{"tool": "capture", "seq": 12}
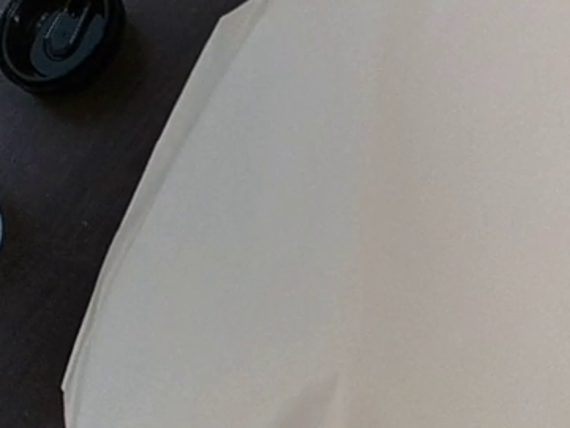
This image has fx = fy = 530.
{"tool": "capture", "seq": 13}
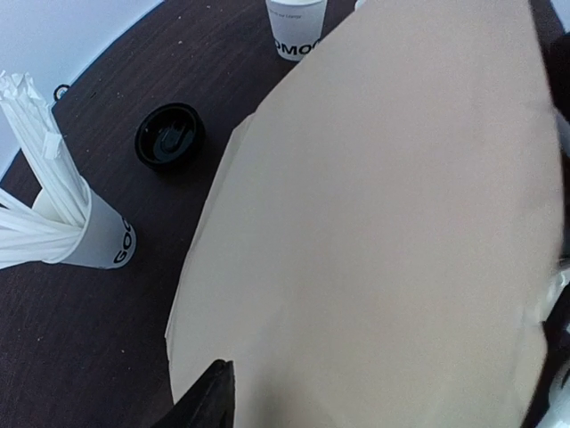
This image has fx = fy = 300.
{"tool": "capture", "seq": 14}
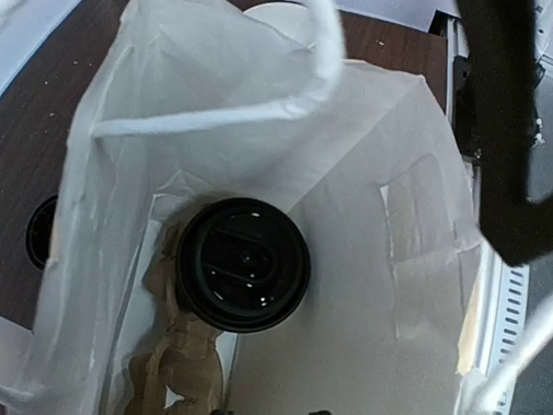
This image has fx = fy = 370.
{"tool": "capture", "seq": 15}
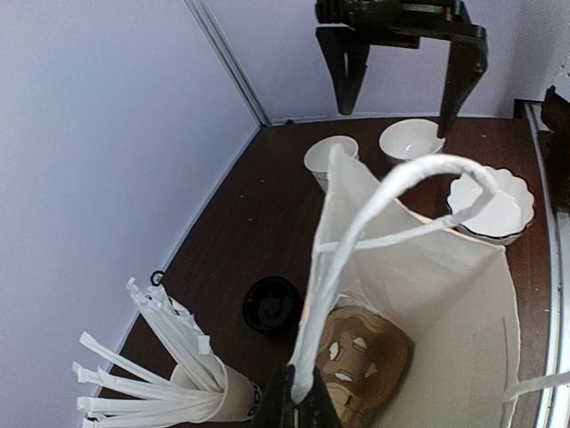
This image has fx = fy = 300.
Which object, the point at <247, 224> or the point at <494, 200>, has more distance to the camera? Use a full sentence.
Looking at the point at <247, 224> and the point at <494, 200>, the one further back is the point at <247, 224>.
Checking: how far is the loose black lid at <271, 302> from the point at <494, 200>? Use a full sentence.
The 3D distance between the loose black lid at <271, 302> and the point at <494, 200> comes to 38.4 centimeters.
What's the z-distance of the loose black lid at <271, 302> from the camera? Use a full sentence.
The picture puts the loose black lid at <271, 302> at a depth of 44.3 centimeters.
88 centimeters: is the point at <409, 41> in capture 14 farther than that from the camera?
no
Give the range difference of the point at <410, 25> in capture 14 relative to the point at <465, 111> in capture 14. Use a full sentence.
Subtracting the depth of the point at <465, 111> in capture 14 from that of the point at <410, 25> in capture 14 gives 14.9 centimeters.
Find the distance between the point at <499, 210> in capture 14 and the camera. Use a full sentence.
Along the camera's viewing axis, the point at <499, 210> in capture 14 is 7.1 centimeters out.
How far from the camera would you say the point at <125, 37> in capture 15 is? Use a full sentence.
The camera is separated from the point at <125, 37> in capture 15 by 49.6 centimeters.
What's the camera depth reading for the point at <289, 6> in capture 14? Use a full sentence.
The point at <289, 6> in capture 14 is at a depth of 45.4 centimeters.
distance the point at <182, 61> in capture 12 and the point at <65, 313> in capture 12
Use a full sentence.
The real-world distance between the point at <182, 61> in capture 12 and the point at <65, 313> in capture 12 is approximately 17.4 centimeters.
